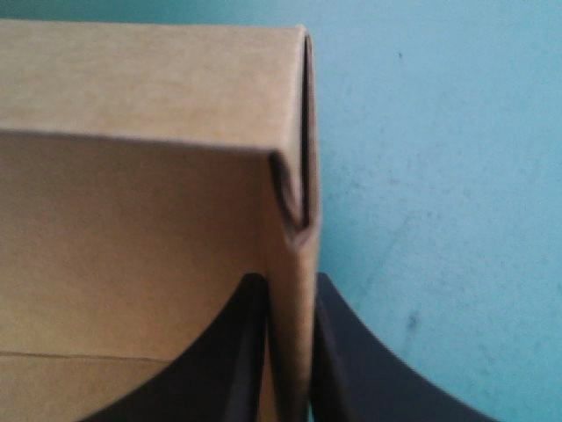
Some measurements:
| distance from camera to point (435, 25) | 0.245 metres |
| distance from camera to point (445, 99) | 0.244 metres |
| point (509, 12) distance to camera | 0.243 metres |
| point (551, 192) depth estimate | 0.242 metres |
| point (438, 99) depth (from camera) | 0.245 metres |
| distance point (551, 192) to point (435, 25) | 0.112 metres |
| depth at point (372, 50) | 0.246 metres |
